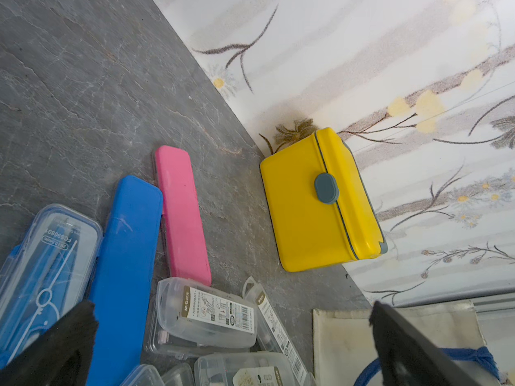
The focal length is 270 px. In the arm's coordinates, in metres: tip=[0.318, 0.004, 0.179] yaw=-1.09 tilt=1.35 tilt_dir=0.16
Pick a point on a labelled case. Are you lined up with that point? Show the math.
Labelled case: pixel (208, 317)
Going straight down, the gripper lands at: (19, 357)
Offset right in the image ≈ 0.126 m
Offset up in the image ≈ 0.038 m
Image right, in the arm's axes = (cos(yaw), sin(yaw)) = (cos(-1.09), sin(-1.09)) = (0.462, -0.887)
Image up, in the arm's axes = (-sin(yaw), cos(yaw)) = (0.887, 0.462)
Move = offset right × image right + offset up × image up = 0.126 × (0.462, -0.887) + 0.038 × (0.887, 0.462) = (0.092, -0.094) m
Goal = tip + move = (0.318, 0.004) + (0.092, -0.094) = (0.410, -0.090) m
Length of the move = √(0.092² + (-0.094)²) = 0.132 m
Lined up (within 0.02 m)? 0.132 ≥ 0.02, so no
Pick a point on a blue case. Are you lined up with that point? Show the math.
Blue case: pixel (118, 296)
Going straight down, the gripper lands at: (19, 357)
Offset right in the image ≈ 0.046 m
Offset up in the image ≈ 0.040 m
Image right, in the arm's axes = (cos(yaw), sin(yaw)) = (cos(-1.09), sin(-1.09)) = (0.462, -0.887)
Image up, in the arm's axes = (-sin(yaw), cos(yaw)) = (0.887, 0.462)
Move = offset right × image right + offset up × image up = 0.046 × (0.462, -0.887) + 0.040 × (0.887, 0.462) = (0.057, -0.022) m
Goal = tip + move = (0.318, 0.004) + (0.057, -0.022) = (0.375, -0.018) m
Length of the move = √(0.057² + (-0.022)²) = 0.061 m
Lined up (within 0.02 m)? 0.061 ≥ 0.02, so no
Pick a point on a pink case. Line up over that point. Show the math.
Pink case: pixel (183, 233)
Going straight down, the gripper lands at: (19, 357)
Offset right in the image ≈ 0.104 m
Offset up in the image ≈ 0.113 m
Image right, in the arm's axes = (cos(yaw), sin(yaw)) = (cos(-1.09), sin(-1.09)) = (0.462, -0.887)
Image up, in the arm's axes = (-sin(yaw), cos(yaw)) = (0.887, 0.462)
Move = offset right × image right + offset up × image up = 0.104 × (0.462, -0.887) + 0.113 × (0.887, 0.462) = (0.148, -0.040) m
Goal = tip + move = (0.318, 0.004) + (0.148, -0.040) = (0.466, -0.036) m
Length of the move = √(0.148² + (-0.040)²) = 0.153 m
Lined up to begin with (within 0.02 m)? 0.153 ≥ 0.02, so no
